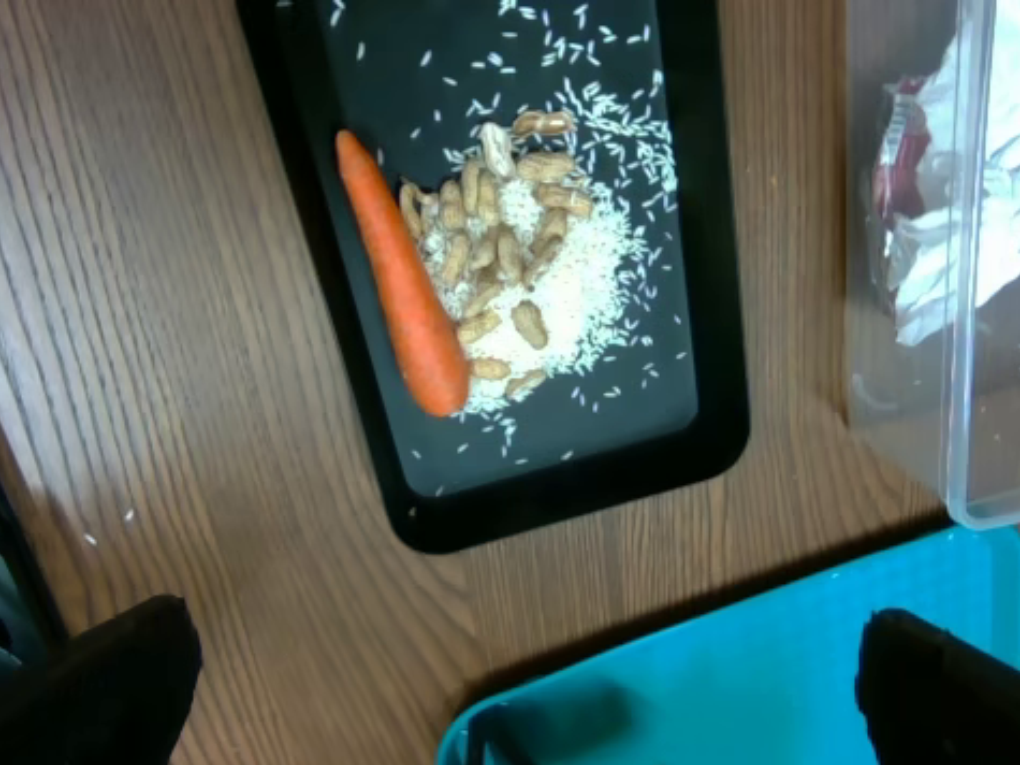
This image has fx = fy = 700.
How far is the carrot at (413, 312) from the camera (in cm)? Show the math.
Real size ≈ 13.5 cm
Opposite edges: (345, 129), (451, 413)
Size in the image = √((451 - 345)² + (413 - 129)²) = 303 px
Depth = focal length · real size / size in the image = 700 · 13.5 / 303 = 31.2 cm
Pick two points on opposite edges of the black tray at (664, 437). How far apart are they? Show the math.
Real size ≈ 20.2 cm
Opposite edges: (319, 278), (732, 244)
Size in the image = √((732 - 319)² + (278 - 244)²) = 414 px
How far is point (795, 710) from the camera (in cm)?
48.8
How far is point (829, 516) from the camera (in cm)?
44.0
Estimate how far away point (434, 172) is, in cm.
31.5
